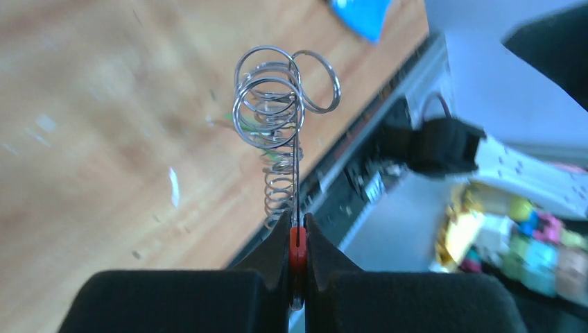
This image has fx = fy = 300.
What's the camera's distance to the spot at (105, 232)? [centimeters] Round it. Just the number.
25

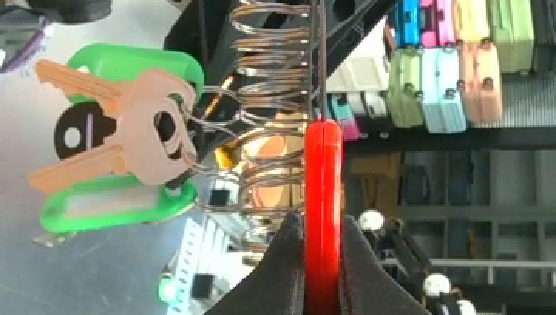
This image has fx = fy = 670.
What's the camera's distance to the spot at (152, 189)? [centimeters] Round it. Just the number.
22

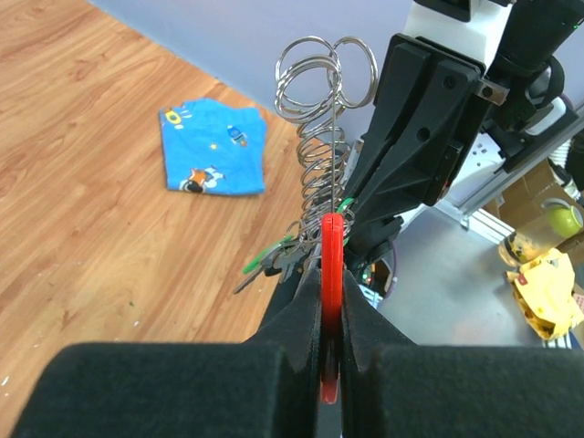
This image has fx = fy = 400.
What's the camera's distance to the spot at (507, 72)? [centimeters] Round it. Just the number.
27

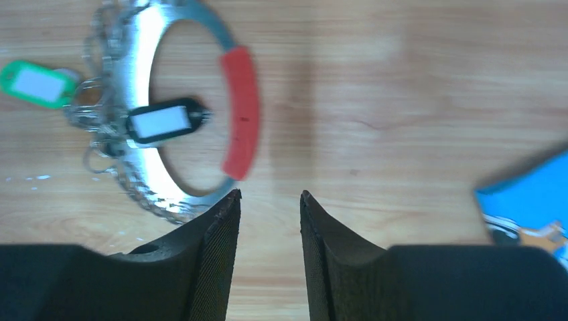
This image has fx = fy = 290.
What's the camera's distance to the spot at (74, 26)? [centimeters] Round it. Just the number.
17

